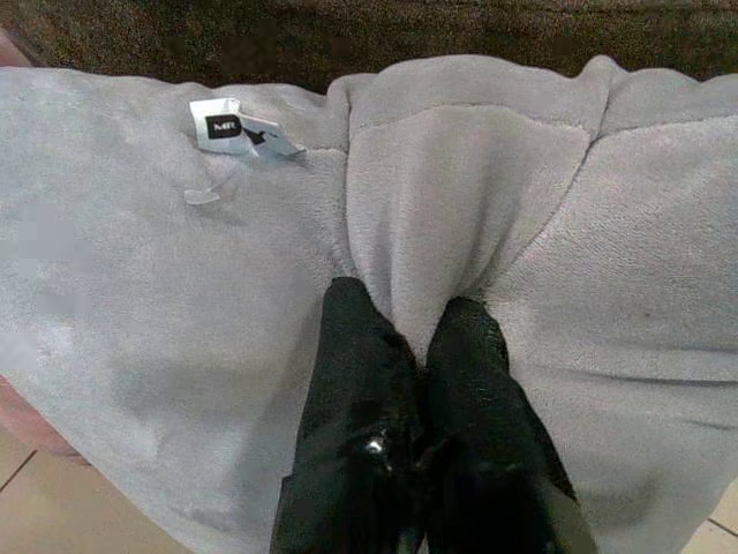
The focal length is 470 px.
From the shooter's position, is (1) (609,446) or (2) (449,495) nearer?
(2) (449,495)

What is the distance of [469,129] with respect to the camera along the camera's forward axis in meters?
0.087

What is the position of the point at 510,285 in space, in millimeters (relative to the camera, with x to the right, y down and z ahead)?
(29, 3, 92)

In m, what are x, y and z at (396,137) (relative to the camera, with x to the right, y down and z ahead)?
(0.006, -0.025, 0.087)

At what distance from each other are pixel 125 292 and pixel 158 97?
0.156 ft

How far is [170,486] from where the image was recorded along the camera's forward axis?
0.382 ft

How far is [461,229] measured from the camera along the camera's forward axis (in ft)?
0.280

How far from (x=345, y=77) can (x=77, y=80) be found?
6.9 cm

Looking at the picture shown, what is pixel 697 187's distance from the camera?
0.083 meters

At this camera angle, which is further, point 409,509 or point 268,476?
point 268,476

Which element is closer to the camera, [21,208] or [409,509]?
[409,509]

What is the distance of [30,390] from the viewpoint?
11.8 centimetres

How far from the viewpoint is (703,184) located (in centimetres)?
8.3

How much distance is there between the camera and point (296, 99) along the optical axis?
0.351ft

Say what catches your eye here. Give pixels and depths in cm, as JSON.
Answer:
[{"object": "white tag", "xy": [236, 130], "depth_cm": 10.0}]

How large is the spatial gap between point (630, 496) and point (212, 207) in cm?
11.0

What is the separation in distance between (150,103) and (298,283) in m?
0.057

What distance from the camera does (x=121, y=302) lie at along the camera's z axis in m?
0.104
